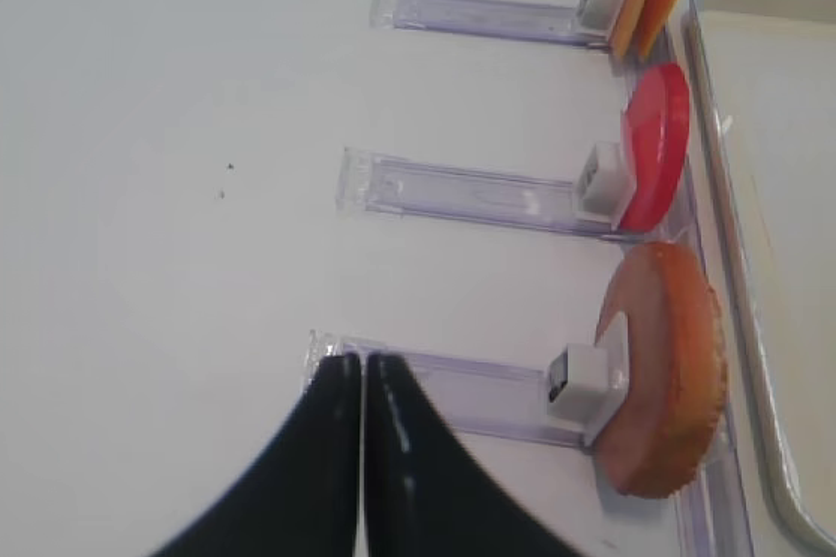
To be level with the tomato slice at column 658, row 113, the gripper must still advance 211 mm.
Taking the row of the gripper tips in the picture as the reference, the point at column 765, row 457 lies below it.
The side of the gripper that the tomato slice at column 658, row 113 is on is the right.
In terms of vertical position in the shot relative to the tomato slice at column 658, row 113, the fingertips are further down.
